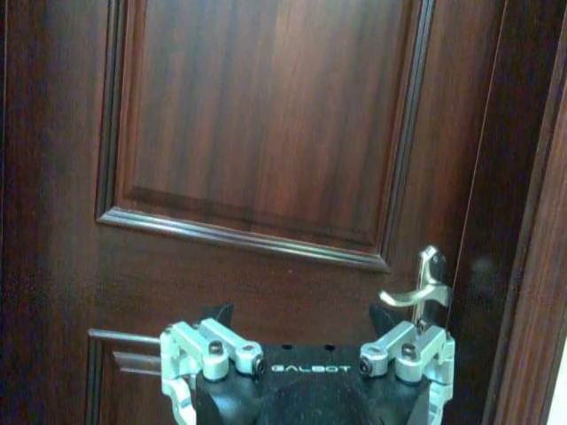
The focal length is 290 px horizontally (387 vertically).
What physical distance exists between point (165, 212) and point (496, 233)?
0.479m

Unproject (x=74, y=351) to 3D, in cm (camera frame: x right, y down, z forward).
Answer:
(-31.8, 15.0, 42.3)

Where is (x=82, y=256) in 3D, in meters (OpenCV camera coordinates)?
(-0.297, 0.043, 0.410)

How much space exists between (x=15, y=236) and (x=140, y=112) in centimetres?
21.4

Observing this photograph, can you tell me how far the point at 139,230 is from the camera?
1.362 feet

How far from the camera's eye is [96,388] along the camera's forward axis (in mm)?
433

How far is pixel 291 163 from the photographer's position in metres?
0.430

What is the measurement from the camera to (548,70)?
372mm

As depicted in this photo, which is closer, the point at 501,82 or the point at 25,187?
the point at 25,187

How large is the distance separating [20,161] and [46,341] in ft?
0.640

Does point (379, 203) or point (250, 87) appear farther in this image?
point (379, 203)

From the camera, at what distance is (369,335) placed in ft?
1.536

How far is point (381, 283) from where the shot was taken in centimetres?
46.1

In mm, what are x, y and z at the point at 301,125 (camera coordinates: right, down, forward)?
(18, -101, 426)

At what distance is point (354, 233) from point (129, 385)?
389 millimetres

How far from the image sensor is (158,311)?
1.411ft

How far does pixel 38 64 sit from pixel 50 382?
1.113 feet

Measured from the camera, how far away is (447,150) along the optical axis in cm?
45.2

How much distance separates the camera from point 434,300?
1.476 ft

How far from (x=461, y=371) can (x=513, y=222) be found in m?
0.183
